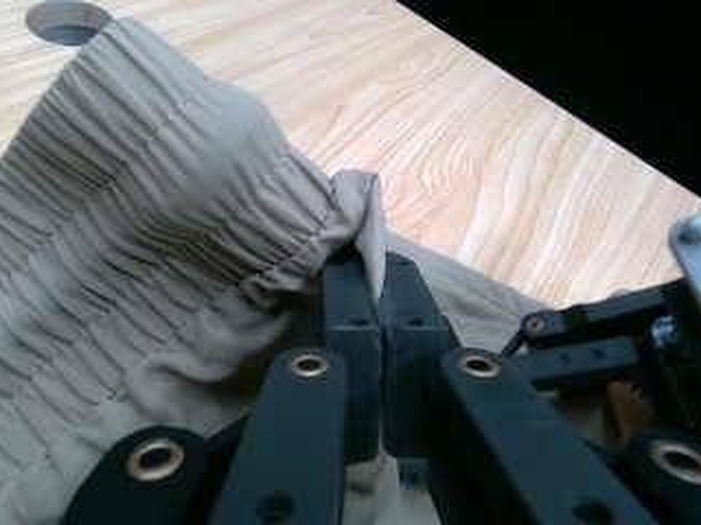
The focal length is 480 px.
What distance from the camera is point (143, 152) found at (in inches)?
3.97

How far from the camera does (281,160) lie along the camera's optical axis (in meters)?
0.114

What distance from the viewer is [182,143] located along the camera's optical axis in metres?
0.098

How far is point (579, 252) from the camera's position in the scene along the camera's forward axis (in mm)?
302

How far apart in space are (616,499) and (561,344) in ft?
0.445

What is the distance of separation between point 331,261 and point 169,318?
55 mm

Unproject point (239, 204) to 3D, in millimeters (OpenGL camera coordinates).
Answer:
(-26, 13, -109)

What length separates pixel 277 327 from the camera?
0.433 feet

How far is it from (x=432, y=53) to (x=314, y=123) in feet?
0.502

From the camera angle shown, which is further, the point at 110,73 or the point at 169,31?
the point at 169,31

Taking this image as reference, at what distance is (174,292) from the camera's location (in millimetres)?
133

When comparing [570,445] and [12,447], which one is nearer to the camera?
[570,445]

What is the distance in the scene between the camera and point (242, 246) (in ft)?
0.386

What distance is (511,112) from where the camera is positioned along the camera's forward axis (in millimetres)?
371

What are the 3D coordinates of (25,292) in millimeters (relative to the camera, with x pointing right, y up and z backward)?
(-90, -8, -125)

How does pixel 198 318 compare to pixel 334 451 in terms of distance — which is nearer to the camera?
pixel 334 451

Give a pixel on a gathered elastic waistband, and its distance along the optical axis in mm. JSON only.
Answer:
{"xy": [125, 219], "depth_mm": 114}

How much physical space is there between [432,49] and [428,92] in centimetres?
6.5
